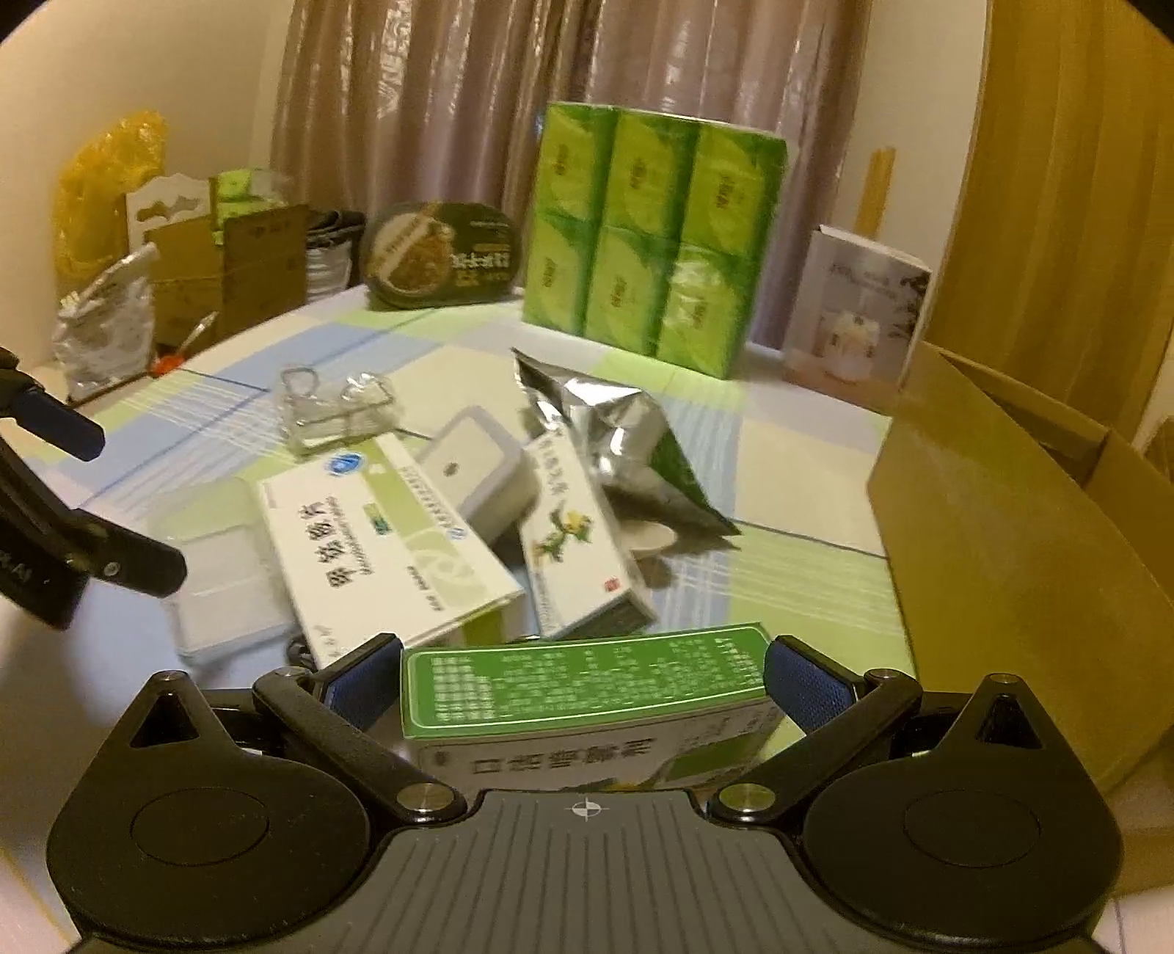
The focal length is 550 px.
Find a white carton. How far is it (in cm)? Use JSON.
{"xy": [588, 584], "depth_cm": 20.4}
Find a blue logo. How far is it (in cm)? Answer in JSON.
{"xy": [340, 465], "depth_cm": 22.2}
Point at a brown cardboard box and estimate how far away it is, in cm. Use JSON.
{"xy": [1033, 568], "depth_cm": 15.4}
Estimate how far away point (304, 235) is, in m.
1.140
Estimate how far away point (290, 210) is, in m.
1.037
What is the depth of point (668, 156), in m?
0.444
